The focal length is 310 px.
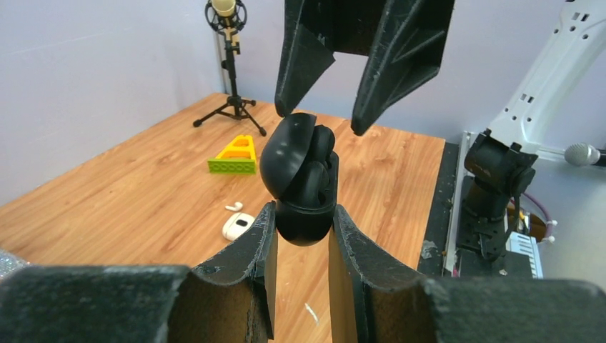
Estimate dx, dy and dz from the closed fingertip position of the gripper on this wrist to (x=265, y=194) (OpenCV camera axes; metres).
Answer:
(-0.080, 0.020, 0.437)

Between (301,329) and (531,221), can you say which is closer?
(301,329)

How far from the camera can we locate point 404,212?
54.9 centimetres

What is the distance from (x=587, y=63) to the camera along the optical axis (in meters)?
0.379

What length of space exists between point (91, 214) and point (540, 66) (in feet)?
2.422

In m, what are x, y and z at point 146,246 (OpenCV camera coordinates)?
(-0.254, 0.113, 0.481)

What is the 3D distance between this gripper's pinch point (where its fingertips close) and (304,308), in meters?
0.297

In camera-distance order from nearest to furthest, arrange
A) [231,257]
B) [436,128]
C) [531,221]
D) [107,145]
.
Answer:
[231,257] → [531,221] → [107,145] → [436,128]

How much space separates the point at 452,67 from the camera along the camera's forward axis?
2.356 ft

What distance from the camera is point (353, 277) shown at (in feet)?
0.229

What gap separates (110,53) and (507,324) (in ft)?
2.687

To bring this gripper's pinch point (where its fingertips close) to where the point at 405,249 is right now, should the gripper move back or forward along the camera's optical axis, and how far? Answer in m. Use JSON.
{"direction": "forward", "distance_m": 0.333}

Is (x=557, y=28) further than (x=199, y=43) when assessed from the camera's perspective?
No

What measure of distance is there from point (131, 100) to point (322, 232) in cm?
77.4

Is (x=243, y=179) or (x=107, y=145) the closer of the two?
(x=243, y=179)

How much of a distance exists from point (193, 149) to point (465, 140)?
2.129 ft

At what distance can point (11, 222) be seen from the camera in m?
0.520

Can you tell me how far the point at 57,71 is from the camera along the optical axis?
58.0cm

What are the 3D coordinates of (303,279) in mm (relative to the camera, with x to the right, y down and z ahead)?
(-7, 149, 437)

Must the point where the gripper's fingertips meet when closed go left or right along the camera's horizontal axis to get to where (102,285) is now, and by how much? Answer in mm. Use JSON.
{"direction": "left", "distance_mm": 21}

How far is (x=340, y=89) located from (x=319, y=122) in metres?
0.116

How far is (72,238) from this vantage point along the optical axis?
1.614 ft

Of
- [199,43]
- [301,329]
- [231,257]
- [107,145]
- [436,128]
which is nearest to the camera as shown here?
[231,257]

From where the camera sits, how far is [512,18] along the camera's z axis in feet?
2.047

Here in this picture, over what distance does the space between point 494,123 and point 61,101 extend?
30.60 inches

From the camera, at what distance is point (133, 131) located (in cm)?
76.0

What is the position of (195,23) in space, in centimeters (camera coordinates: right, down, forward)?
(-31.2, -41.8, 84.6)
